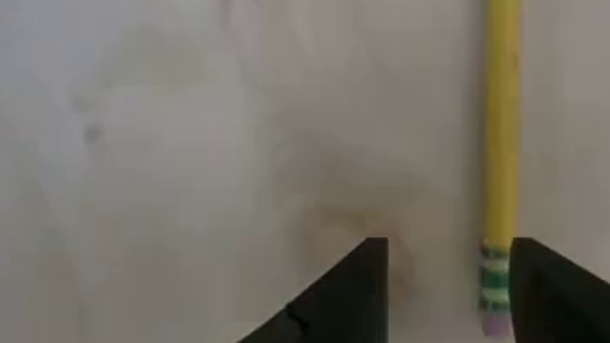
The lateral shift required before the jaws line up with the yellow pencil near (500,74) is 0.6 inches right.
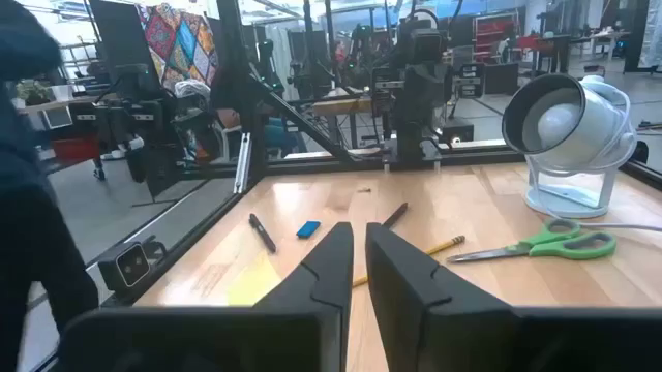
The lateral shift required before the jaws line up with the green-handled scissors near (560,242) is 10.4 inches right.
